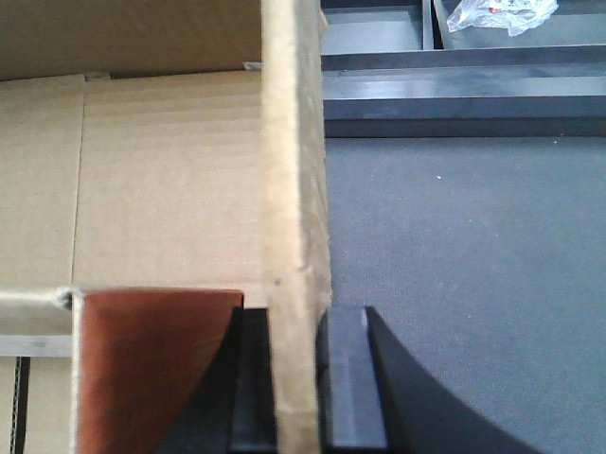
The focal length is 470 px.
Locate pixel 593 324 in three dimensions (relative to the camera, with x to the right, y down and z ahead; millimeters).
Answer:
(329, 128, 535)

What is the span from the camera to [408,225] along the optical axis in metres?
0.658

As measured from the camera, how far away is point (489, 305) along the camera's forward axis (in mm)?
560

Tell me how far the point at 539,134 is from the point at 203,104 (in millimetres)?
618

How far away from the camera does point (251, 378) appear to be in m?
0.084

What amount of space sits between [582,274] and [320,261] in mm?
591

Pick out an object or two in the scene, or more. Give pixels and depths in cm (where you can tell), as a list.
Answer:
- brown-red block (156, 359): 12.0 cm
- crumpled clear plastic bag (492, 14)

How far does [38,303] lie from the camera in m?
0.098

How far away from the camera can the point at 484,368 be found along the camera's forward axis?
20.10 inches

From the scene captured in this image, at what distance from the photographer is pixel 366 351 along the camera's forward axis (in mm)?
88

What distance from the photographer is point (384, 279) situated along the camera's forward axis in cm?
61.0

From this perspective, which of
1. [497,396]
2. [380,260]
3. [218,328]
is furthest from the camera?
[380,260]

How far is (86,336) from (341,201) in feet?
2.011

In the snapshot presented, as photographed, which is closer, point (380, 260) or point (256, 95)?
point (256, 95)

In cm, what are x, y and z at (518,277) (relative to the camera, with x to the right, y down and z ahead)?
(26.5, 8.1, 58.0)

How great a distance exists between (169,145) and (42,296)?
0.216 meters

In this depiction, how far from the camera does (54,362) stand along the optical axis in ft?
0.920

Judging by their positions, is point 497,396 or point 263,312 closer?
point 263,312
